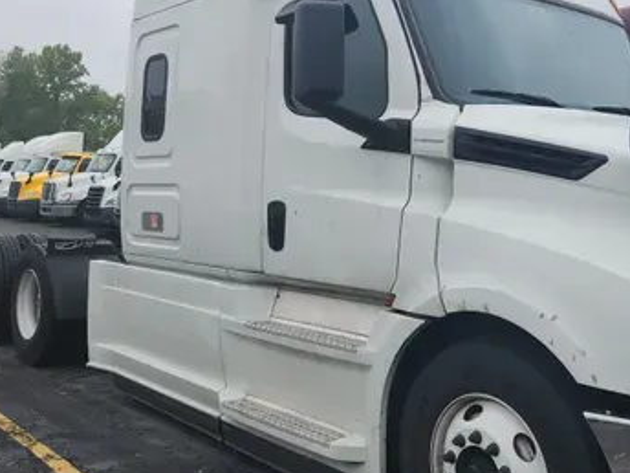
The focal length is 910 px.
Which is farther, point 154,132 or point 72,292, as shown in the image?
point 72,292

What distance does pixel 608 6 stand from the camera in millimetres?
4861

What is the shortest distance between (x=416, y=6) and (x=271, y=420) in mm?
2029

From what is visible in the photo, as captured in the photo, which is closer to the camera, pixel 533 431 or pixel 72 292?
pixel 533 431

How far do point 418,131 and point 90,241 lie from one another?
4.69 m

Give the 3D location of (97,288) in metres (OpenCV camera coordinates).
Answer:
(-1.49, 0.35, 6.41)

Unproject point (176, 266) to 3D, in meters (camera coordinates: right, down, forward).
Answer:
(-0.82, 0.17, 5.51)

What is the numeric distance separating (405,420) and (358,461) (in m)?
0.33

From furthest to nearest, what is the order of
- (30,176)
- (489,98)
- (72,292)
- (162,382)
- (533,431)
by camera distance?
(30,176) → (72,292) → (162,382) → (489,98) → (533,431)

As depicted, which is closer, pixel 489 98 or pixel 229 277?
pixel 489 98

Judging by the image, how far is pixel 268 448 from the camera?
14.8ft

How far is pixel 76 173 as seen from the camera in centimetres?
2692

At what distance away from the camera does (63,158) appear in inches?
1234

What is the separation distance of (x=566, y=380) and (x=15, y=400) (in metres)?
4.60

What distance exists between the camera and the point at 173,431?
231 inches

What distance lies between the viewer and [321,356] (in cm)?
413

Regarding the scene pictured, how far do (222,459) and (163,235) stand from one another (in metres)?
1.35

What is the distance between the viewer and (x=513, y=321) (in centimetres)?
318

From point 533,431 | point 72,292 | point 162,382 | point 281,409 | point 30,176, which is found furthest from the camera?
point 30,176

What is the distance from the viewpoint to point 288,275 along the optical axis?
14.6 feet

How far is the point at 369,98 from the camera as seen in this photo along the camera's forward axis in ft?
12.9

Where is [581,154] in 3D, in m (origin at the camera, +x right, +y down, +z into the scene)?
(0.96, -0.29, 3.20)

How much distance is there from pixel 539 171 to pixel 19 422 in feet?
13.4
